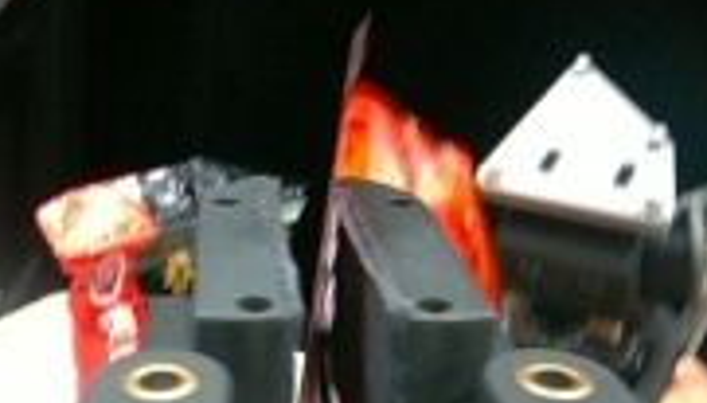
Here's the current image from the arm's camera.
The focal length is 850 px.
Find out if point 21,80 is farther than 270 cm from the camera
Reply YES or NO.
NO
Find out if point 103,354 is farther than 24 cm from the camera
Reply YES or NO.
YES
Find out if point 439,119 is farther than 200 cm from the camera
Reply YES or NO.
NO
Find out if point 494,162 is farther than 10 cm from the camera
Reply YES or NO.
YES
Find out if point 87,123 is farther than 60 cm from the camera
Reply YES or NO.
YES
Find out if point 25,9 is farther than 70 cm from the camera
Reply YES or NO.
YES
